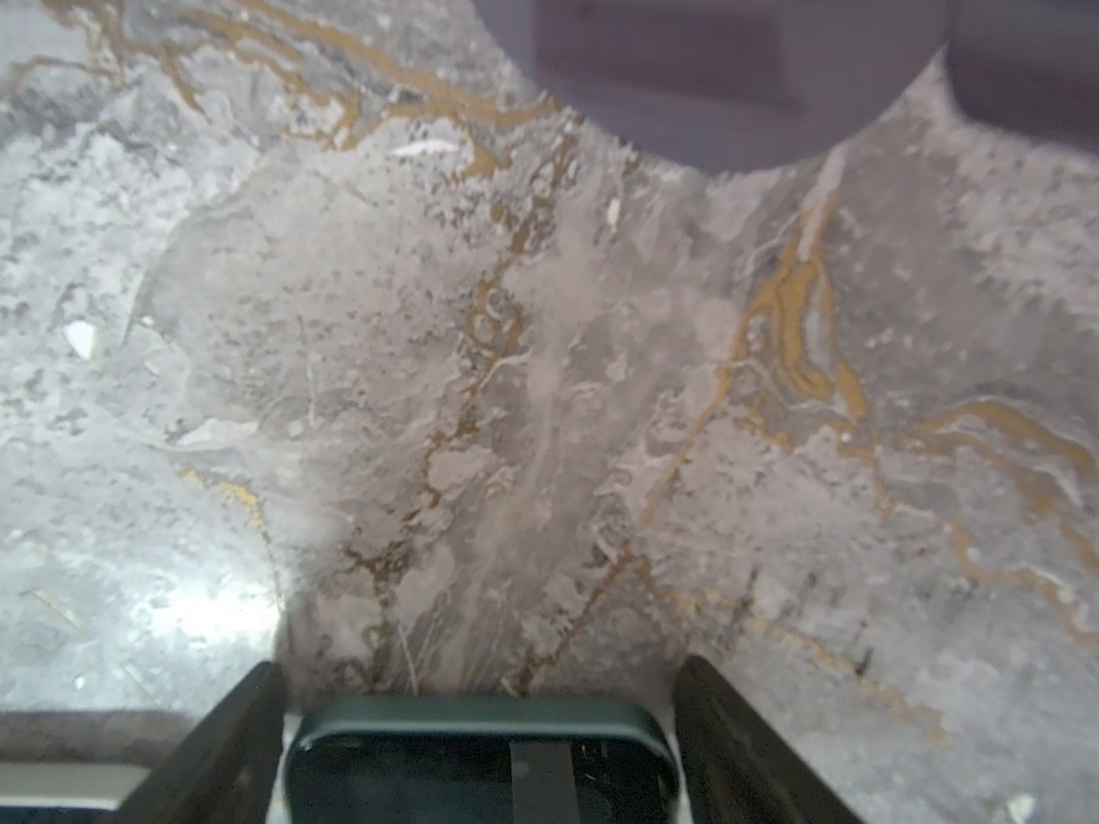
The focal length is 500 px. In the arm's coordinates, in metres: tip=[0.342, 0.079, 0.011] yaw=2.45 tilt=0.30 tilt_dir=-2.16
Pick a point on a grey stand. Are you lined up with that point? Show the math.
Grey stand: pixel (689, 63)
Spot straight below the gripper: (471, 687)
Error right in the picture ~ 0.034 m
Error up in the picture ~ 0.101 m
Picture right, in the arm's axes = (cos(yaw), sin(yaw)) = (cos(2.45), sin(2.45)) = (-0.770, 0.638)
Picture up, in the arm's axes = (-sin(yaw), cos(yaw)) = (-0.638, -0.770)
Move = error right * picture right + error up * picture up = 0.034 * (-0.770, 0.638) + 0.101 * (-0.638, -0.770) = (-0.091, -0.056) m
New position = tip + move = (0.342, 0.079) + (-0.091, -0.056) = (0.251, 0.023) m
Length of the move = sqrt((-0.091)**2 + (-0.056)**2) = 0.107 m
Lined up (within 0.02 m)? 0.107 >= 0.02, so no
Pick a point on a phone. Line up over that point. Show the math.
Phone: pixel (477, 784)
Spot straight below the gripper: (471, 687)
Error right in the picture ~ 0.001 m
Error up in the picture ~ -0.012 m
Picture right, in the arm's axes = (cos(yaw), sin(yaw)) = (cos(2.45), sin(2.45)) = (-0.770, 0.638)
Picture up, in the arm's axes = (-sin(yaw), cos(yaw)) = (-0.638, -0.770)
Move = error right * picture right + error up * picture up = 0.001 * (-0.770, 0.638) + (-0.012) * (-0.638, -0.770) = (0.007, 0.010) m
New position = tip + move = (0.342, 0.079) + (0.007, 0.010) = (0.349, 0.089) m
Length of the move = sqrt(0.007**2 + 0.010**2) = 0.012 m
Lined up to begin with (within 0.02 m)? 0.012 < 0.02, so yes
